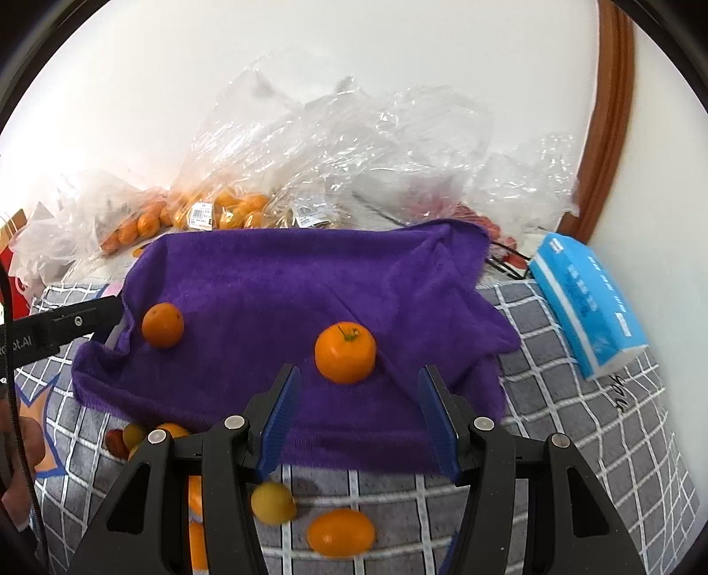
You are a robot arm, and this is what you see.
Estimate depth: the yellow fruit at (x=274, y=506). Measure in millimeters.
113
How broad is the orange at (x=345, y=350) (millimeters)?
41
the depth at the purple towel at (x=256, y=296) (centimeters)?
24.5
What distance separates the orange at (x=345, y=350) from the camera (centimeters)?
17.1
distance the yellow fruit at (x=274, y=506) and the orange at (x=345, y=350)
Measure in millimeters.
106
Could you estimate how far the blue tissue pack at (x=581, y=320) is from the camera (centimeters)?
19.4
